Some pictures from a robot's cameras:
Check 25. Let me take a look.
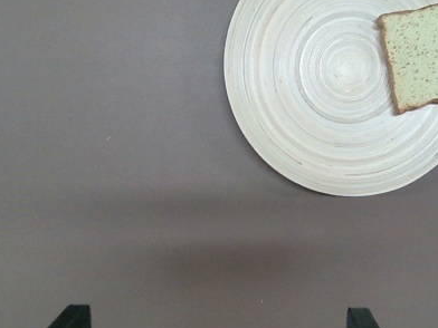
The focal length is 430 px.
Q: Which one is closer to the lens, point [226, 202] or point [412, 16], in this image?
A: point [412, 16]
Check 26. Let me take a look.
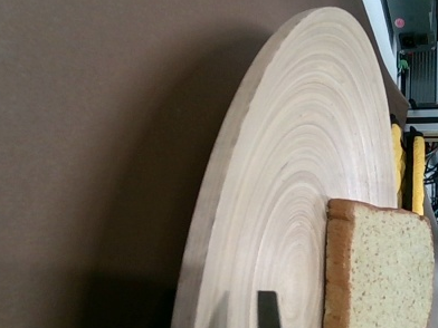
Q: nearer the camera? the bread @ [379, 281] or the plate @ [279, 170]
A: the plate
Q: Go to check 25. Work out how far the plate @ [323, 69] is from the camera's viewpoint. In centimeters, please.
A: ~50.7 cm
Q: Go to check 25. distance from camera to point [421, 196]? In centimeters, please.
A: ~53.0 cm
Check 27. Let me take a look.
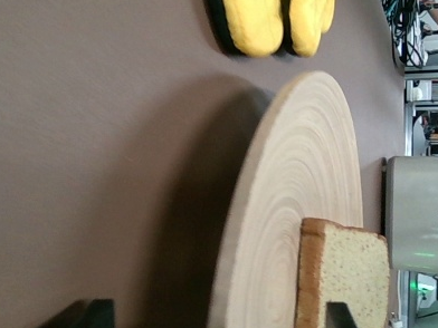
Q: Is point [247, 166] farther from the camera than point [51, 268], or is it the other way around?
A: point [247, 166]
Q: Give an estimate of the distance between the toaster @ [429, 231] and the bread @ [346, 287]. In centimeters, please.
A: ~60.5 cm
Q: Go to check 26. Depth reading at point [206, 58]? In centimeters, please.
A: ~18.6 cm
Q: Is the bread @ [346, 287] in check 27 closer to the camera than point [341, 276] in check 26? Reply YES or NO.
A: NO
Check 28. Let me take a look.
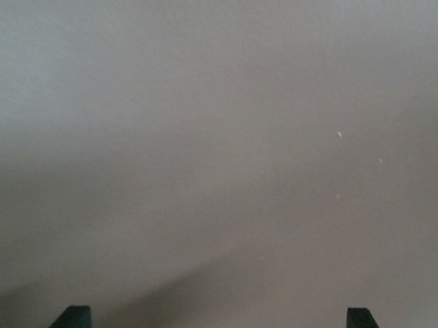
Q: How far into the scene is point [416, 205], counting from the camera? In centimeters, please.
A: ~34.3 cm
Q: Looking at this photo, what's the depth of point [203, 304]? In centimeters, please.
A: ~25.9 cm
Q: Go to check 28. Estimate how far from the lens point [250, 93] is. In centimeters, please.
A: ~26.3 cm
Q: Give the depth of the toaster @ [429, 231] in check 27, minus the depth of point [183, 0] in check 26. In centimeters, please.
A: 65.7 cm
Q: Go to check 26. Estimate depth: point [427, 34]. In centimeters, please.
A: ~57.0 cm
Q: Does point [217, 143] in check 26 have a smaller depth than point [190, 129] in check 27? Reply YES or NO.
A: YES
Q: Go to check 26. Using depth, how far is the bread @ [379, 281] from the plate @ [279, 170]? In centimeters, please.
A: ~14.6 cm
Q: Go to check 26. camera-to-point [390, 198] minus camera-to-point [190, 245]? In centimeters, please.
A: ~23.2 cm
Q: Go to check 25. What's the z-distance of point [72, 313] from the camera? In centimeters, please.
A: ~14.8 cm
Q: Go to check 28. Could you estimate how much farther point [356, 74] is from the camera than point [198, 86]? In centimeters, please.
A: ~5.6 cm
